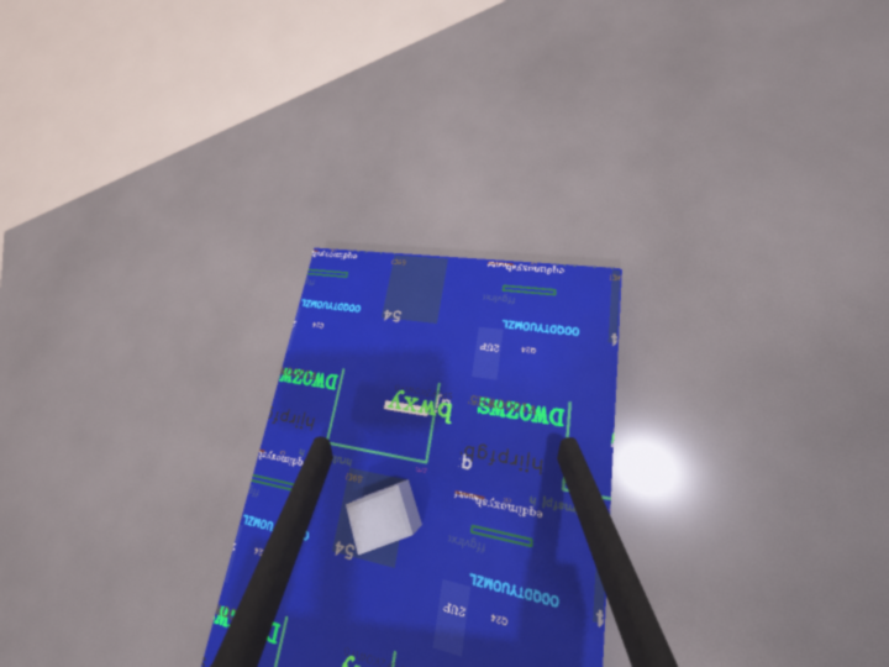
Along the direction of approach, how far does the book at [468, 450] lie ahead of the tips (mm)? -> 10 millimeters
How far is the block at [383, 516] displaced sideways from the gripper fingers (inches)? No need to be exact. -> left: 1 inch
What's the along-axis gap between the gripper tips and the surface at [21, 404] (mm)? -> 70 millimeters
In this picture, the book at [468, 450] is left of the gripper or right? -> right
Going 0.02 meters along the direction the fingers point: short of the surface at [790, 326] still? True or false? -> true
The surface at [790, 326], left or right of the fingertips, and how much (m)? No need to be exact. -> right: 0.15 meters
